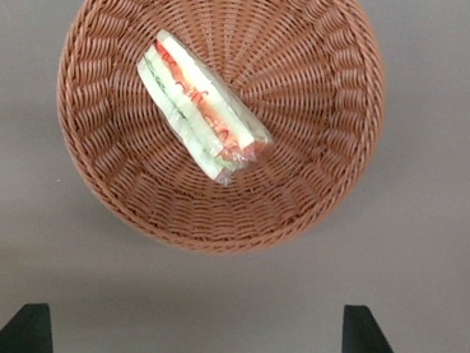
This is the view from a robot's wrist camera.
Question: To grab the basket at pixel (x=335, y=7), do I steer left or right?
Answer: right

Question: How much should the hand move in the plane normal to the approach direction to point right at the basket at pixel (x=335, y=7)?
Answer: right: 3.9in, then up: 5.2in

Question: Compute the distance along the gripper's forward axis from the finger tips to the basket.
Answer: 11.3in

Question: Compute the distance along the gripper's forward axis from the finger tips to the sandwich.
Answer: 9.7in

